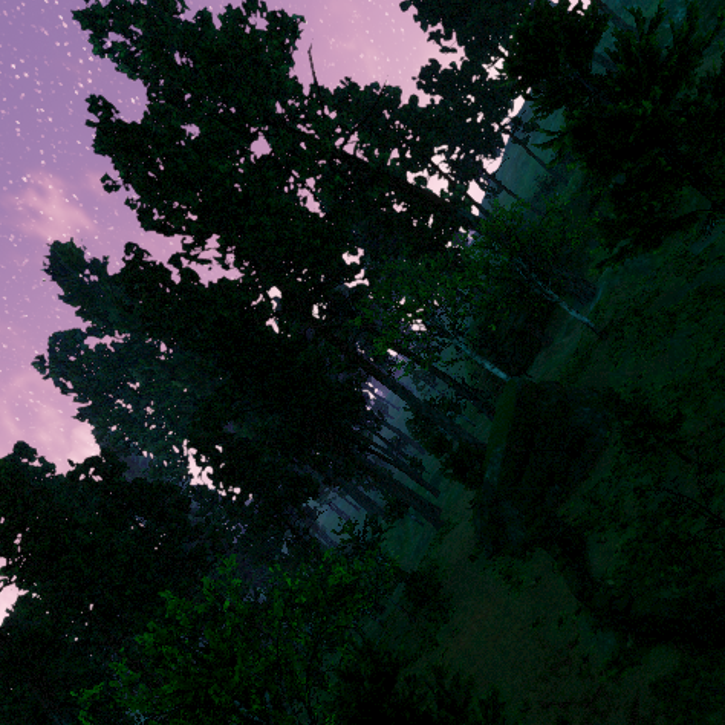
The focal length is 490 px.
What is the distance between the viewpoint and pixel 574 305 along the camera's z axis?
49489 millimetres

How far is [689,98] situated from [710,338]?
1647 centimetres

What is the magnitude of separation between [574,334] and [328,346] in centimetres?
2262

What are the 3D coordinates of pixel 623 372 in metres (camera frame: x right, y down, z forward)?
(13.20, 0.54, 23.83)

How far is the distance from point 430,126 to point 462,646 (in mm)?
55568

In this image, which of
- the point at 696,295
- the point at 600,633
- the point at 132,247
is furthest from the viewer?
the point at 132,247

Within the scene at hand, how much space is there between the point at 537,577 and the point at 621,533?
5763mm

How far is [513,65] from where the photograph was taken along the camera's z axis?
56.5 ft

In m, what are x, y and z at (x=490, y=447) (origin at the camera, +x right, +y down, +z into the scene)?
(6.42, 4.28, 23.74)

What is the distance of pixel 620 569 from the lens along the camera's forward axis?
14.4m

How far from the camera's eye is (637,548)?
47.4ft

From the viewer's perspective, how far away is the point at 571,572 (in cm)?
1472

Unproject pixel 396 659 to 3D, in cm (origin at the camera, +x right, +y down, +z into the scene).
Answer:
(57, 484, 759)

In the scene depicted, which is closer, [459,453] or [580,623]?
[580,623]

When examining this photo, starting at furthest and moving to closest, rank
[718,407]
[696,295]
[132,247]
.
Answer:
1. [132,247]
2. [696,295]
3. [718,407]

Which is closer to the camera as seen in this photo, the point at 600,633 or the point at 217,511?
the point at 600,633

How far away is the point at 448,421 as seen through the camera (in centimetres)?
3929

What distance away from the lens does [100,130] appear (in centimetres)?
4251

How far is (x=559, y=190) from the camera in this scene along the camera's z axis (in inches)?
2803

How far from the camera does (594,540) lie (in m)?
17.2

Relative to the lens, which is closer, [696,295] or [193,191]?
[696,295]

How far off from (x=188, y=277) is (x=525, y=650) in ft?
135

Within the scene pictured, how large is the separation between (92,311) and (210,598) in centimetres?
7736
